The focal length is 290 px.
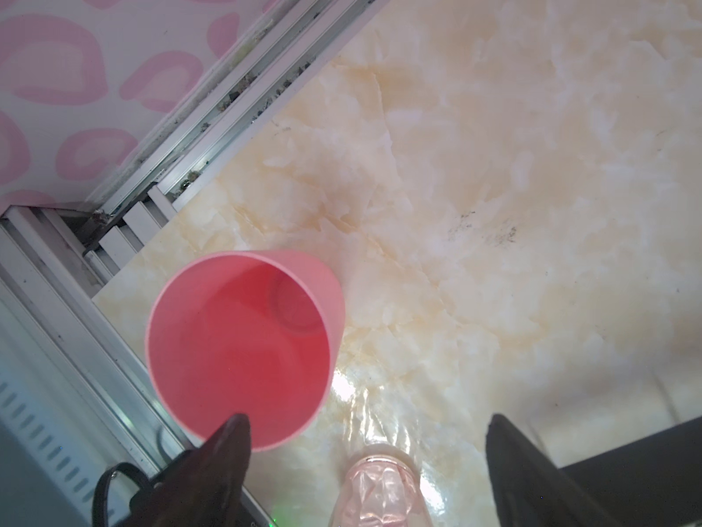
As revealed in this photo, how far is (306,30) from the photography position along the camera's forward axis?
0.770ft

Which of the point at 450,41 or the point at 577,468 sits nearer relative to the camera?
the point at 577,468

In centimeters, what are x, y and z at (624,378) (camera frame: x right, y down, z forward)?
(19.8, 7.8, 20.3)

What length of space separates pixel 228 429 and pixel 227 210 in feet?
0.555

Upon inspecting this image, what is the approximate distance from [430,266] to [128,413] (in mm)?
264

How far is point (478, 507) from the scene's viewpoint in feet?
0.736

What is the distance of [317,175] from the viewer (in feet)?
0.701

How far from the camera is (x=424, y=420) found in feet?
0.730

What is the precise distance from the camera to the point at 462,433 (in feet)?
0.722

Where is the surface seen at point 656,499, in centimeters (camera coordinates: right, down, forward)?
(15.7, 11.3, 14.3)

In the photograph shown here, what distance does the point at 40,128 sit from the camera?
0.678 feet

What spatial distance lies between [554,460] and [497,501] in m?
0.187

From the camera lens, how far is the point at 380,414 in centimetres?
22.6

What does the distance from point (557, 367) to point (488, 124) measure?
0.171 metres

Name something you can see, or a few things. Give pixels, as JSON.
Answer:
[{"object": "solid pink cup", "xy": [242, 347]}]

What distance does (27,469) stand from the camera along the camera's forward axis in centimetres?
25.5

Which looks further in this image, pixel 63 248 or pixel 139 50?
pixel 63 248

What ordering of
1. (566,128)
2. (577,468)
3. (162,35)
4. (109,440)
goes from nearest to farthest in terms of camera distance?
(577,468)
(566,128)
(162,35)
(109,440)
